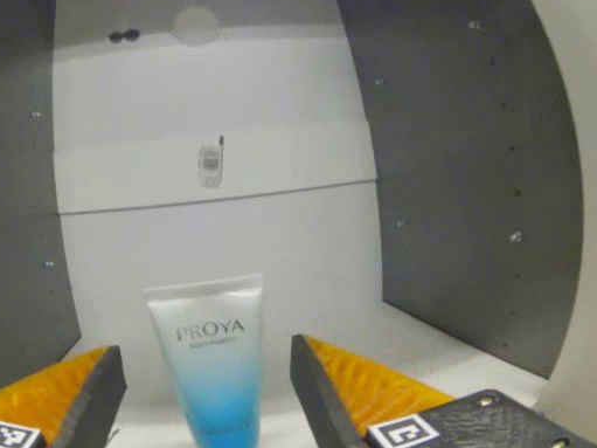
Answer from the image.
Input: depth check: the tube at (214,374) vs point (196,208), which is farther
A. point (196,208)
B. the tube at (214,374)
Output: A. point (196,208)
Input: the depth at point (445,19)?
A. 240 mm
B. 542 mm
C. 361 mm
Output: A. 240 mm
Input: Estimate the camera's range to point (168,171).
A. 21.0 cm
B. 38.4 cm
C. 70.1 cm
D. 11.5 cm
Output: B. 38.4 cm
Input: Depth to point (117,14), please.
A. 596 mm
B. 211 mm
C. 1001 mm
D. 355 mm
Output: D. 355 mm
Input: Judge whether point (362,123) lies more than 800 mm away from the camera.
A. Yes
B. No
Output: B. No
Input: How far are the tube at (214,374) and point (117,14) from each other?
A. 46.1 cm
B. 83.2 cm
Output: A. 46.1 cm
